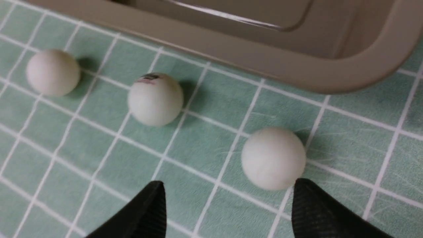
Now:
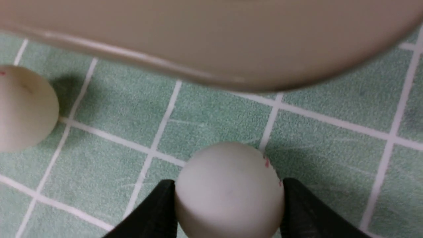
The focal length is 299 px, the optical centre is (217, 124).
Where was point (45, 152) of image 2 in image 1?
[169, 130]
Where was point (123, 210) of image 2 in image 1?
[219, 168]
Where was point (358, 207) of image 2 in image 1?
[374, 171]
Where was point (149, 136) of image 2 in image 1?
[238, 122]
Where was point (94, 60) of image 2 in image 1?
[204, 72]
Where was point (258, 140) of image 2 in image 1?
[310, 128]
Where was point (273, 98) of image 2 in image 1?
[322, 102]
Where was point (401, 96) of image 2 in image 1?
[405, 104]
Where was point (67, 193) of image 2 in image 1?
[184, 155]
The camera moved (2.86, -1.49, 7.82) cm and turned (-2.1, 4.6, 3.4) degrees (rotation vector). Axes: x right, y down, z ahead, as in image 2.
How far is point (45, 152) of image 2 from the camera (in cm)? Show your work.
Match in image 1: (169, 130)
Lens distortion: small
With the camera's turn undone = (169, 130) rotated by (2.1, -4.6, -3.4) degrees = (144, 123)
Shift in x = 144 − 45 = 99 px
Pixels from centre = 144 − 217 = -73 px
Depth = (focal length × move right − pixels from centre × move ahead) ÷ shift = (299 × 2.86 − (-73) × 7.82) ÷ 99 = (855.14 − (-570.86)) ÷ 99 = 1426 ÷ 99 = 14.4 cm
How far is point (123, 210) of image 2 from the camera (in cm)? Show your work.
Match in image 1: (219, 168)
Lens distortion: small
With the camera's turn undone = (219, 168) rotated by (2.1, -4.6, -3.4) degrees = (197, 157)
Shift in x = 197 − 123 = 74 px
Pixels from centre = 197 − 217 = -20 px
Depth = (focal length × move right − pixels from centre × move ahead) ÷ shift = (299 × 2.86 − (-20) × 7.82) ÷ 74 = (855.14 − (-156.4)) ÷ 74 = 1011.54 ÷ 74 = 13.7 cm
